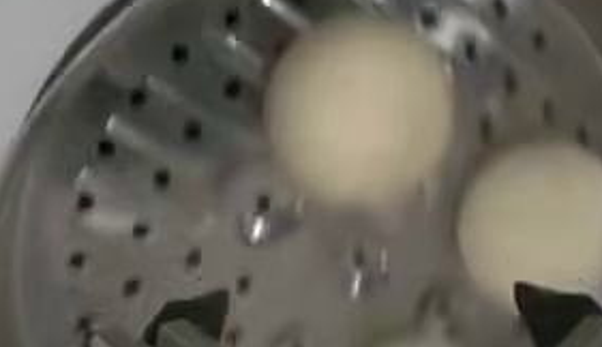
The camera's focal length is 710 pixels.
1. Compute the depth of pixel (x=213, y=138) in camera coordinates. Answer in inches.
Looks like 11.2 inches.
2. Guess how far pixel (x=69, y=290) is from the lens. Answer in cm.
The depth is 29.0 centimeters.
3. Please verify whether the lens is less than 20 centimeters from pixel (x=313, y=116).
No
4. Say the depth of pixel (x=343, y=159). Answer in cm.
Close to 26.2 centimeters.
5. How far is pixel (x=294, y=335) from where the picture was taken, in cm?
The depth is 32.1 centimeters.
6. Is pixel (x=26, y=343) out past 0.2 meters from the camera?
Yes
